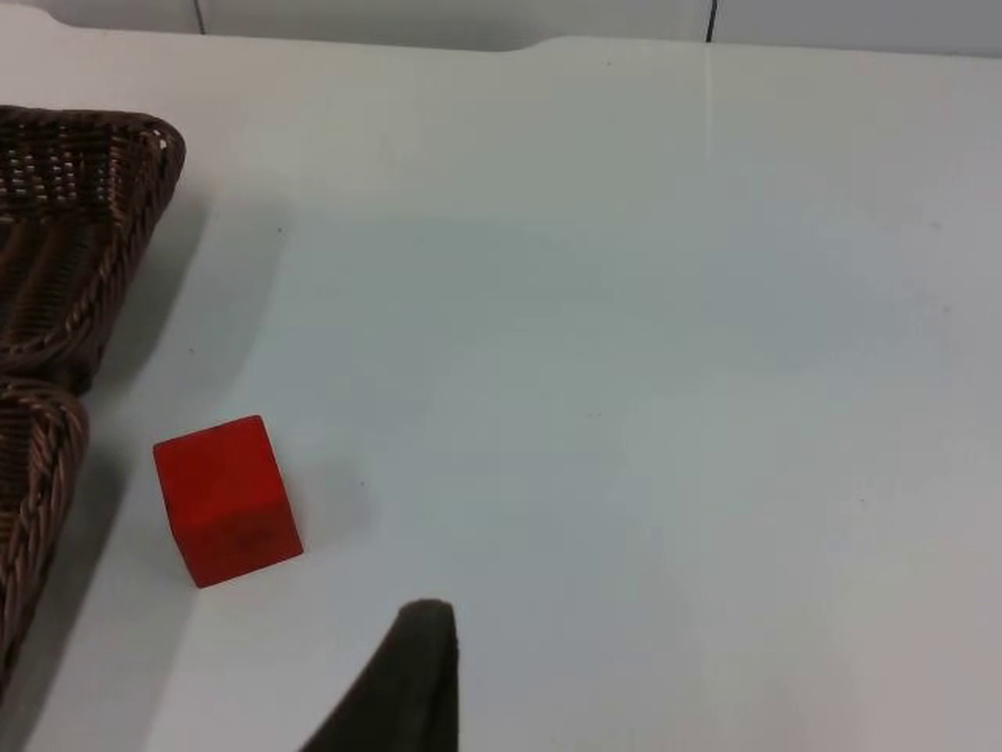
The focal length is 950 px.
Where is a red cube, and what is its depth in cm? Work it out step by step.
Pixel: (227, 497)
Edges: (203, 429), (248, 573)
Size in the image = √((248 − 203)² + (573 − 429)²) = 151 px
Actual size ≈ 6.7 cm
Depth = focal length × actual size / size in the image = 950 × 6.7 / 151 = 42.2 cm
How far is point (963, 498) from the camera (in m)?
0.46
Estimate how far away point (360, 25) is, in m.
0.75
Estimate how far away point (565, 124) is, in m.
0.66
